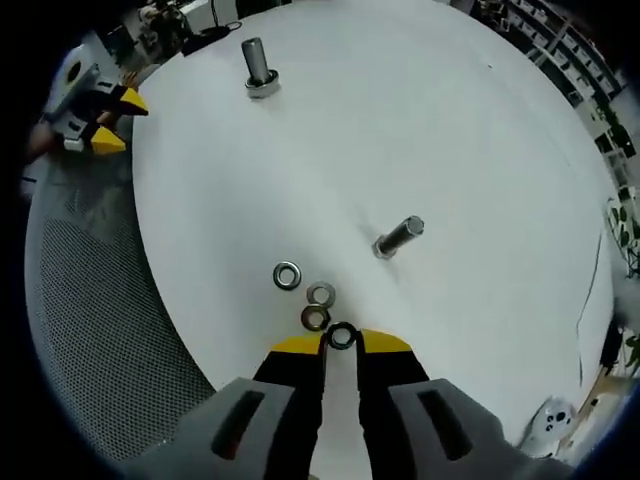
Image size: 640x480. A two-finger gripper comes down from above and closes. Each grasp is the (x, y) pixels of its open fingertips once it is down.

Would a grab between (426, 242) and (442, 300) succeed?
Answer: No

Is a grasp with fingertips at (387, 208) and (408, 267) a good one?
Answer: Yes

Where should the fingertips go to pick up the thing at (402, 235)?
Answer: [[374, 197], [416, 281]]

